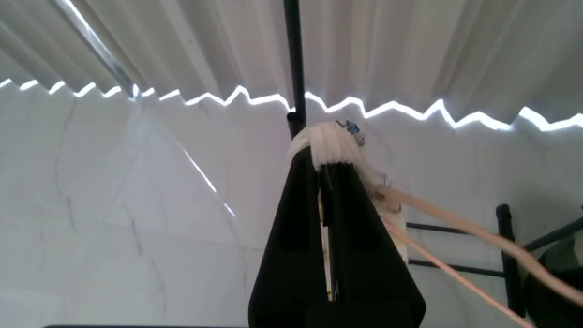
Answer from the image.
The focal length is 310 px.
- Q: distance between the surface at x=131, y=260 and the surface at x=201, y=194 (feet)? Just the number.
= 1.3
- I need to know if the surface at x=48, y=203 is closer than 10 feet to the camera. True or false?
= true
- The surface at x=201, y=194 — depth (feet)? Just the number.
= 4.5
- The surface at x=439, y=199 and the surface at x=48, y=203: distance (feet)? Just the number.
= 5.9
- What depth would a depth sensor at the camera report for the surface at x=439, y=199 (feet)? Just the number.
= 4.1
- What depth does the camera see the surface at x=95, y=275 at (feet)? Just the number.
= 4.2
